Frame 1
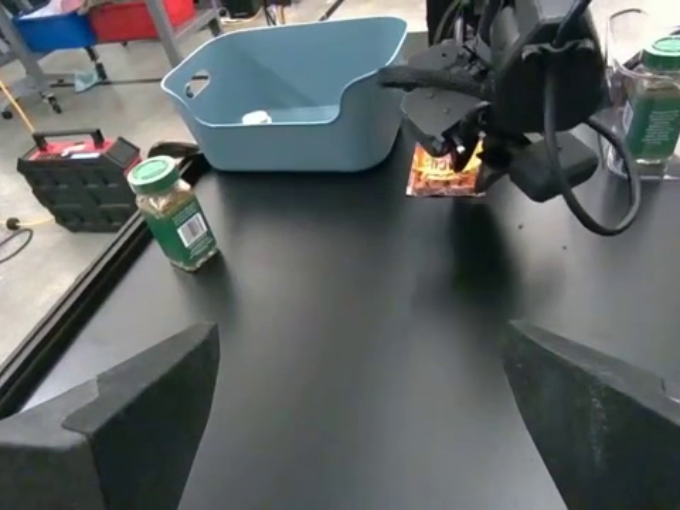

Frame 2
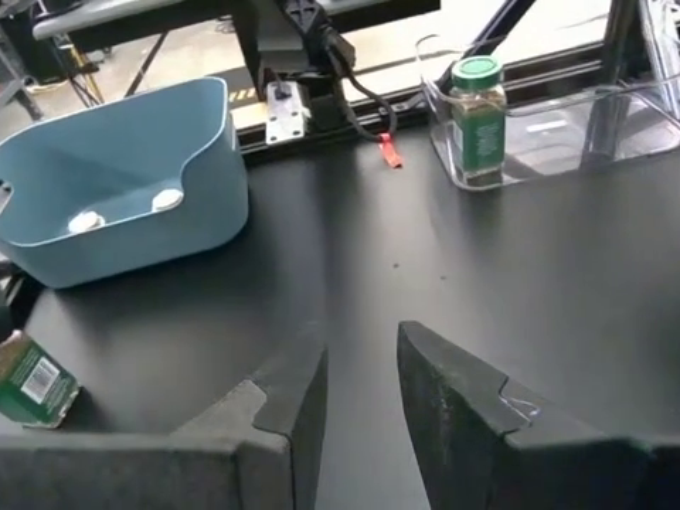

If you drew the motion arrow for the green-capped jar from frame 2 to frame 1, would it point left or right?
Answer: Left
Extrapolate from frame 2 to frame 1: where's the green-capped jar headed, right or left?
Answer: Left
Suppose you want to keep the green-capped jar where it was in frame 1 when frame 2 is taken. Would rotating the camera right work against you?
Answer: No
